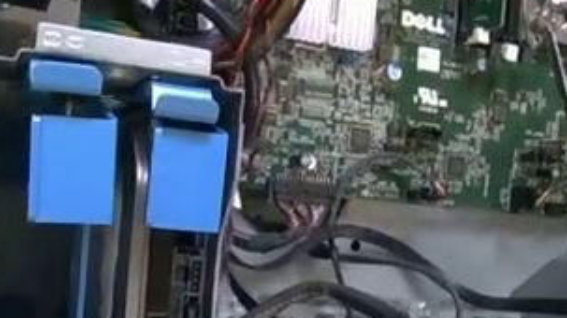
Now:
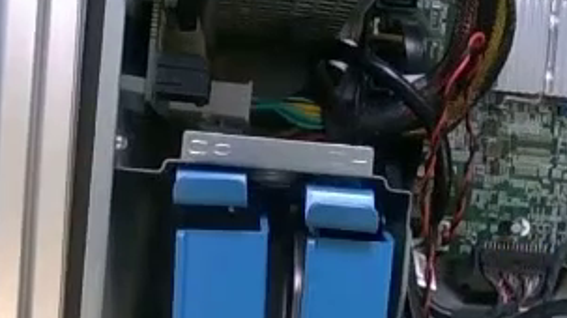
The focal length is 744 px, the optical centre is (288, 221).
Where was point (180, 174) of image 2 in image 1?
[34, 63]
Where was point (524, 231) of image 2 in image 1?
[311, 165]
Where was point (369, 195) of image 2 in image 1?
[207, 93]
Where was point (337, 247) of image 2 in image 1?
[180, 137]
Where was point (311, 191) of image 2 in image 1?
[155, 86]
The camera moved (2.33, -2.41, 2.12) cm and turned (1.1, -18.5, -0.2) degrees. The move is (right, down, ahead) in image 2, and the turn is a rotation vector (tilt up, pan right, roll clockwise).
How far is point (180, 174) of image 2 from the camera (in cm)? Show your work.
Match in image 1: (34, 63)
Lens distortion: small
Corrected for the turn = (34, 63) rotated by (-1.1, 18.5, 0.2) degrees = (284, 86)
Shift in x = 284 - 180 = 104 px
Pixels from centre = 284 - 288 = -4 px
Depth = (focal length · move right - pixels from centre · move ahead) / shift = (744 · 2.33 - (-4) · 2.12) / 104 = (1733.52 - (-8.48)) / 104 = 1742 / 104 = 16.8 cm
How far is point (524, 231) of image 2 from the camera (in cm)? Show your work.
Match in image 1: (311, 165)
Lens distortion: small
Corrected for the turn = (311, 165) rotated by (-1.1, 18.5, 0.2) degrees = (563, 177)
Shift in y = 177 - 231 = -54 px
Pixels from centre = 177 - 221 = -44 px
Depth = (focal length · move down - pixels from centre · move ahead) / shift = (744 · (-2.41) - (-44) · 2.12) / (-54) = (-1793.04 - (-93.28)) / (-54) = -1699.76 / (-54) = 31.5 cm
